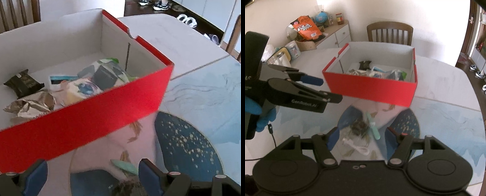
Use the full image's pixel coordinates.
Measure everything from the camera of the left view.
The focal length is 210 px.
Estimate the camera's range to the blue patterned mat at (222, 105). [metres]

roughly 0.416 m

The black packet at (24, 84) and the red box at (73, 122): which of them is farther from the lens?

the black packet

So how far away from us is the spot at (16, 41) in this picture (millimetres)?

roughly 344 mm

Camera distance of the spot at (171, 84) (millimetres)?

roughly 436 mm

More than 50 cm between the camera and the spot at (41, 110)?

no

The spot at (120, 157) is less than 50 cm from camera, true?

yes

